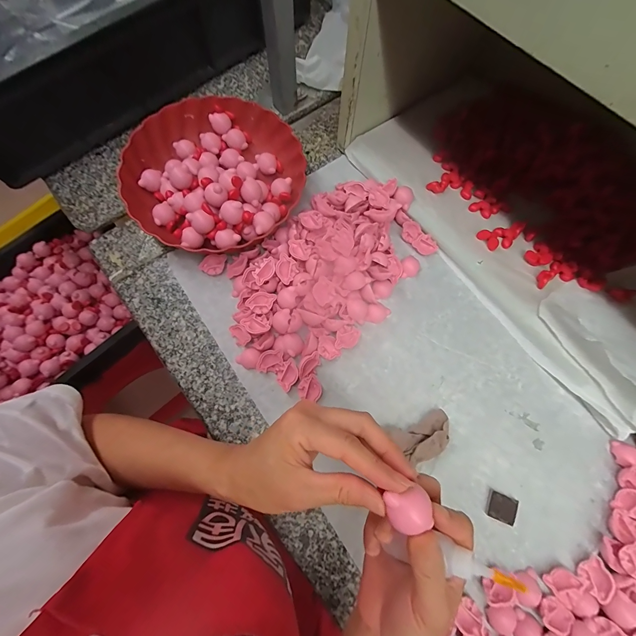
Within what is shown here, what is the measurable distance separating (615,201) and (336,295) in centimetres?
41.0

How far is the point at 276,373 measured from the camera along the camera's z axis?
37.7 cm

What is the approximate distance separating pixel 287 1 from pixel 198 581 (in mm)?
572

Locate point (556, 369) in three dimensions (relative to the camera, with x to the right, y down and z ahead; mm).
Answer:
(304, 65, 387)

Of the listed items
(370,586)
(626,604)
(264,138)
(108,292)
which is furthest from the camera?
(108,292)

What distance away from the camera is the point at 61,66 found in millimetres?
364

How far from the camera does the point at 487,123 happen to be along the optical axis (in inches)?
18.39

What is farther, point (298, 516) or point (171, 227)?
point (171, 227)

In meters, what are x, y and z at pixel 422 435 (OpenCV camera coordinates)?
(0.121, 0.136, 0.351)

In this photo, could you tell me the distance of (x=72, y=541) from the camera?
162 mm

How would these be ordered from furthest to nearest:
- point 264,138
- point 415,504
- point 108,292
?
point 108,292
point 264,138
point 415,504

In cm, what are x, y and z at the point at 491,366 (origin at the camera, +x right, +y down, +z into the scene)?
(22.3, 6.3, 39.2)

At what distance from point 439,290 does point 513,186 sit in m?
0.189

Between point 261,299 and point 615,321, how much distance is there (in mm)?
451

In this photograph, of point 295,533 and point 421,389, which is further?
point 421,389

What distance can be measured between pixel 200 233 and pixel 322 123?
0.289m

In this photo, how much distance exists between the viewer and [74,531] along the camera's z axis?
16.8 centimetres

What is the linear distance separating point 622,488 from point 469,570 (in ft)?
0.970

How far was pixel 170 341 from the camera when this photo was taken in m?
0.393

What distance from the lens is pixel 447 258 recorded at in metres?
0.431

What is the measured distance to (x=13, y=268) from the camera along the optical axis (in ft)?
2.044

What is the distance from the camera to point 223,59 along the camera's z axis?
51.2 cm

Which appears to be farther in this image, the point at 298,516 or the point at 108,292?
the point at 108,292
